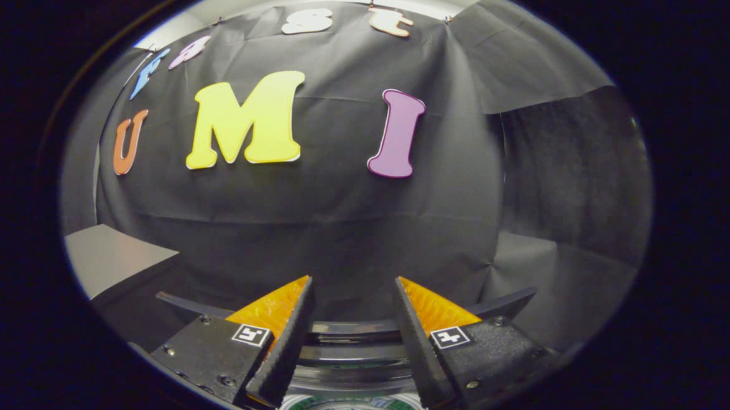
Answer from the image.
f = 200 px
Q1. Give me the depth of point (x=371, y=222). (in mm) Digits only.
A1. 555

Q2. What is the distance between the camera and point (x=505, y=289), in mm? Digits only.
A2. 428

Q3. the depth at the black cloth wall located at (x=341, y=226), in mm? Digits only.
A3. 539

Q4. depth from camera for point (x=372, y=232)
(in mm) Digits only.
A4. 560

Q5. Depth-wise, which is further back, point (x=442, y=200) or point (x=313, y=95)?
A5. point (x=442, y=200)

